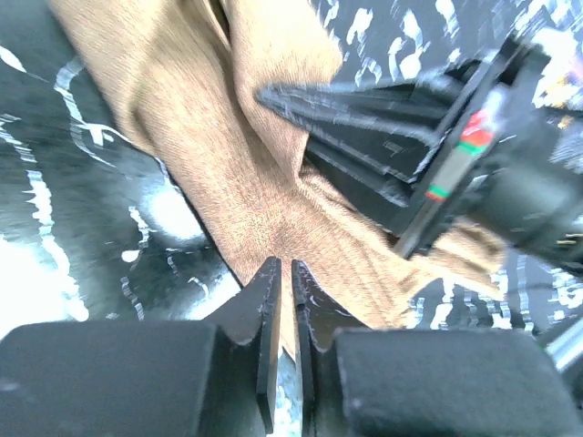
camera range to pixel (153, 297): 17.3 cm
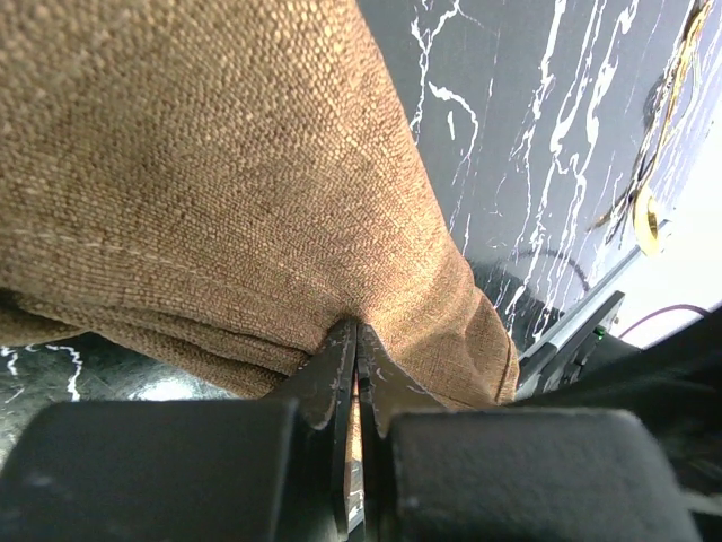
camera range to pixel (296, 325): 12.7 cm
